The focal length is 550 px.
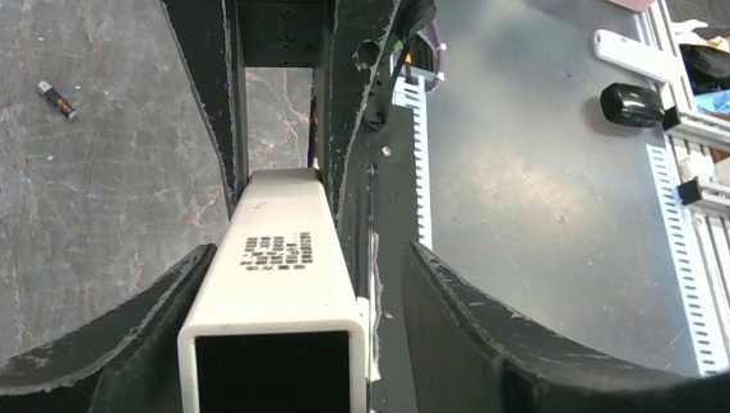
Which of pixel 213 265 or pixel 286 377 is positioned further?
pixel 213 265

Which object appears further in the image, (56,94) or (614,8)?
(614,8)

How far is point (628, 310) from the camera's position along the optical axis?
640mm

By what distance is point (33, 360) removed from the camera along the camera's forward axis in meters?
0.073

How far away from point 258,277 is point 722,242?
80.8 cm

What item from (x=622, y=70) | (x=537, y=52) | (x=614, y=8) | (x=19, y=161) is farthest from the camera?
(x=614, y=8)

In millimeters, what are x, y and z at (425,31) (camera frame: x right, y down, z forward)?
(72, -212, 667)

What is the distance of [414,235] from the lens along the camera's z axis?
1.813ft

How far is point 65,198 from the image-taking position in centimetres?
42.5

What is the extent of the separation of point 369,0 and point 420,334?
3.84 inches

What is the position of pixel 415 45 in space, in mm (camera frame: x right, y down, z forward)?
(58, -191, 654)

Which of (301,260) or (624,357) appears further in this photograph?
(624,357)

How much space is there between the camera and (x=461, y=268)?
56.3 centimetres

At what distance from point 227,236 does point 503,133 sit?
56.9 cm

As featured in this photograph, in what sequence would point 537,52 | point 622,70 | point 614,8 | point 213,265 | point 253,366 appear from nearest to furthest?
point 253,366 < point 213,265 < point 537,52 < point 622,70 < point 614,8

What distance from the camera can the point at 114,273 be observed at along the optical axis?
0.422 metres

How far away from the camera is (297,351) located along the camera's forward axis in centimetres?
8.6

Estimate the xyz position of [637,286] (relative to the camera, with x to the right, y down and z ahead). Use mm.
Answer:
(308, 90, 660)

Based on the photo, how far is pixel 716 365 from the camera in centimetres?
66.5

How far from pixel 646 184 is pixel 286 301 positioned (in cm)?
74.1

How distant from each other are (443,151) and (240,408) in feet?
1.778

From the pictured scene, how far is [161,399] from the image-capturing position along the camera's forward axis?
91 mm

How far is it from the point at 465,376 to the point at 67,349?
2.36 inches
